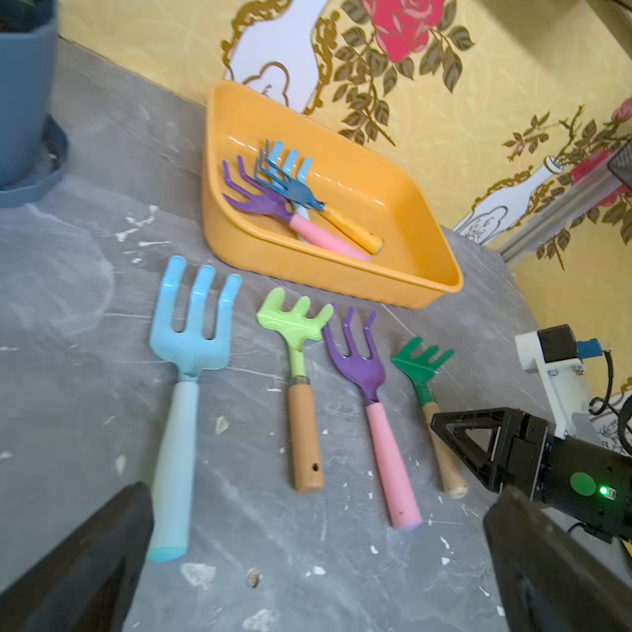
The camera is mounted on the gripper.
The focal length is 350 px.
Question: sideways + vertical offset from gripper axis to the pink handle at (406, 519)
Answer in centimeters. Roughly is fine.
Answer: 8 cm to the right, then 19 cm down

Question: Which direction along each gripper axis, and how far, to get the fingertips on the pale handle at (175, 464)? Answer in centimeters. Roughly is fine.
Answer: 9 cm to the left, then 10 cm down, then 10 cm forward

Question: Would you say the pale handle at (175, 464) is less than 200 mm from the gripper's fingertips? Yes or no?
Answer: Yes

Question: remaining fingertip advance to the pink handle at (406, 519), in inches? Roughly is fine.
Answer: Around 5 in

